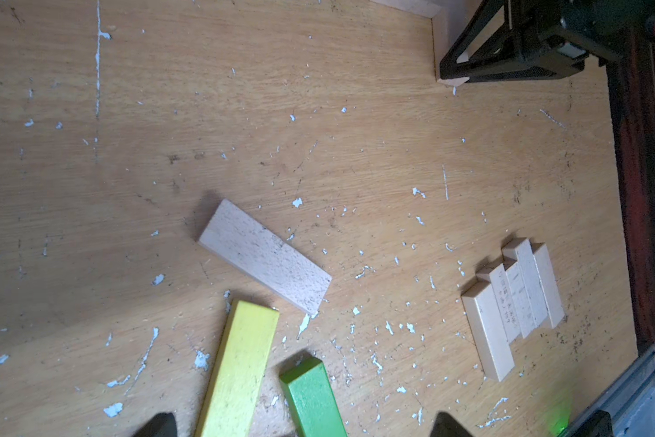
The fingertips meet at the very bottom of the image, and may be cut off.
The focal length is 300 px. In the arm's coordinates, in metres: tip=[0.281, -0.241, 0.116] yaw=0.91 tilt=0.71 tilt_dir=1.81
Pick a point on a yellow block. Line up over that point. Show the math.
Yellow block: at (237, 382)
Spot straight below the gripper: (223, 360)
Error right in the picture ≈ 0.009 m
Error up in the picture ≈ -0.013 m
Picture right, in the arm's axes = (cos(yaw), sin(yaw)) = (cos(0.91), sin(0.91)) = (0.614, 0.790)
Picture up, in the arm's axes = (-sin(yaw), cos(yaw)) = (-0.790, 0.614)
Move = error right × picture right + error up × picture up = 0.009 × (0.614, 0.790) + (-0.013) × (-0.790, 0.614) = (0.016, -0.001) m
New position = tip + move = (0.281, -0.241) + (0.016, -0.001) = (0.297, -0.242) m
Distance to move = √(0.016² + (-0.001)²) = 0.016 m
Already lined up (within 0.02 m)? 0.016 < 0.02, so yes
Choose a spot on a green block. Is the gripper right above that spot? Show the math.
Green block: at (313, 409)
Spot straight below the gripper: (223, 360)
Error right in the picture ≈ 0.062 m
Error up in the picture ≈ -0.038 m
Picture right, in the arm's axes = (cos(yaw), sin(yaw)) = (cos(0.91), sin(0.91)) = (0.614, 0.790)
Picture up, in the arm's axes = (-sin(yaw), cos(yaw)) = (-0.790, 0.614)
Move = error right × picture right + error up × picture up = 0.062 × (0.614, 0.790) + (-0.038) × (-0.790, 0.614) = (0.068, 0.026) m
New position = tip + move = (0.281, -0.241) + (0.068, 0.026) = (0.349, -0.215) m
Distance to move = √(0.068² + 0.026²) = 0.073 m
Lined up (within 0.02 m)? 0.073 ≥ 0.02, so no
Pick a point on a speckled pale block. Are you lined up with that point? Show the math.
Speckled pale block: at (266, 256)
Spot straight below the gripper: (223, 360)
Error right in the picture ≈ 0.027 m
Error up in the picture ≈ 0.058 m
Picture right, in the arm's axes = (cos(yaw), sin(yaw)) = (cos(0.91), sin(0.91)) = (0.614, 0.790)
Picture up, in the arm's axes = (-sin(yaw), cos(yaw)) = (-0.790, 0.614)
Move = error right × picture right + error up × picture up = 0.027 × (0.614, 0.790) + 0.058 × (-0.790, 0.614) = (-0.029, 0.057) m
New position = tip + move = (0.281, -0.241) + (-0.029, 0.057) = (0.252, -0.184) m
Distance to move = √((-0.029)² + 0.057²) = 0.064 m
Lined up (within 0.02 m)? 0.064 ≥ 0.02, so no
